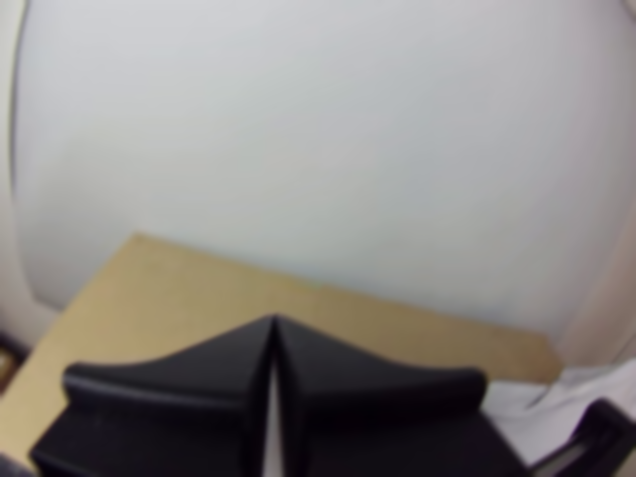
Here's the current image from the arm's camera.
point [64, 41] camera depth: 347 mm
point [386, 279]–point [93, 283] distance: 583 mm
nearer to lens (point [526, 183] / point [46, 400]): point [46, 400]
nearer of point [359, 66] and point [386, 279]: point [359, 66]
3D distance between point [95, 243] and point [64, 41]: 472 mm
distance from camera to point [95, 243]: 566 mm
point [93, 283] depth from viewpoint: 396 mm
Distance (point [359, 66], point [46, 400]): 662 mm
